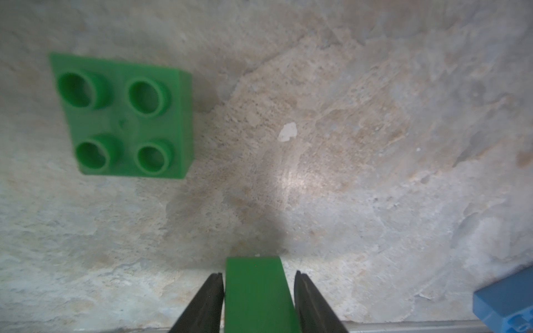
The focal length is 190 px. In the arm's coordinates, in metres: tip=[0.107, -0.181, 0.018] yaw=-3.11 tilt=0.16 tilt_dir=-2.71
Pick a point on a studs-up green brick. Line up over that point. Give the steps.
Studs-up green brick: pixel (126, 103)
Going straight down, the gripper lands at: (257, 272)
Offset right in the picture ≈ -0.039 m
Offset up in the picture ≈ 0.080 m
Picture right, in the arm's axes = (cos(yaw), sin(yaw)) = (cos(-3.11), sin(-3.11)) = (-1.000, -0.032)
Picture up, in the arm's axes = (-sin(yaw), cos(yaw)) = (0.032, -1.000)
Move = offset right * picture right + offset up * picture up = -0.039 * (-1.000, -0.032) + 0.080 * (0.032, -1.000) = (0.042, -0.079) m
New position = tip + move = (0.107, -0.181) + (0.042, -0.079) = (0.149, -0.260) m
Length of the move = sqrt(0.042^2 + (-0.079)^2) = 0.089 m
Lined up already (within 0.02 m)? 0.089 >= 0.02, so no
